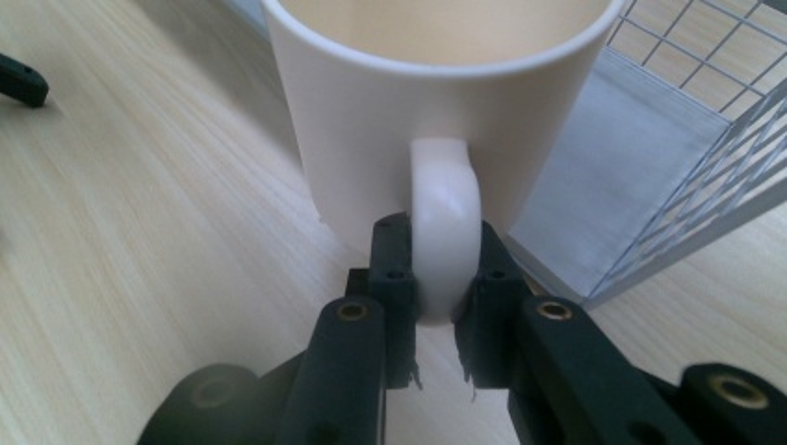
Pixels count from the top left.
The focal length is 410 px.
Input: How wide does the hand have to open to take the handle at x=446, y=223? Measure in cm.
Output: 1.2 cm
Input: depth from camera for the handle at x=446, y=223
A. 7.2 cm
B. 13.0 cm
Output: A
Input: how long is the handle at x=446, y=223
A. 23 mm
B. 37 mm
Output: B
